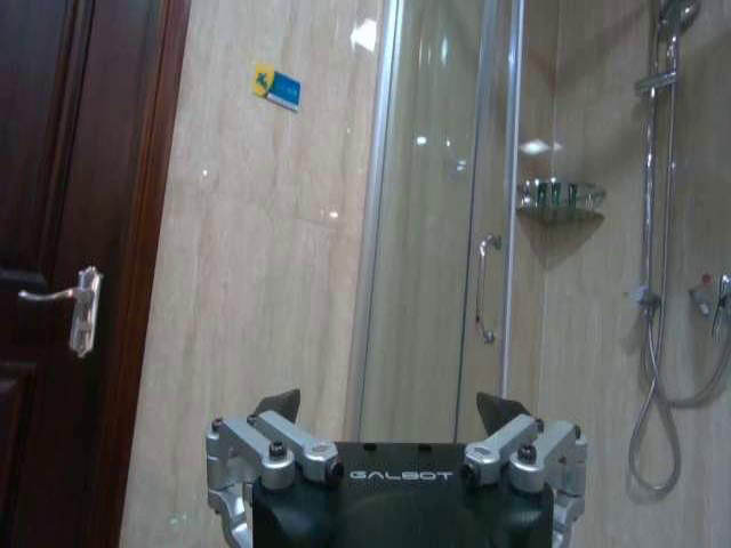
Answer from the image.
For this image, determine the depth of point (636, 483). Roughly is fine.
Somewhere near 116 cm.
Please tell me the depth of the metal handle at pixel (85, 311) as seen from the camera. Roughly is fine.
Approximately 81 cm.
When you look at this photo, can you tell me which of the two, point (334, 26) or point (607, 461), is positioned farther away from the camera that took it?
point (607, 461)
Determine the distance from the shower hose at pixel (651, 344) to point (607, 461). Roughly is fine.
I get 33 cm.
Say which is more distant from the camera: the shower hose at pixel (651, 344) or point (34, 389).
The shower hose at pixel (651, 344), by depth.
Can you tell if point (368, 107) is more than 140 cm away from the camera?
no
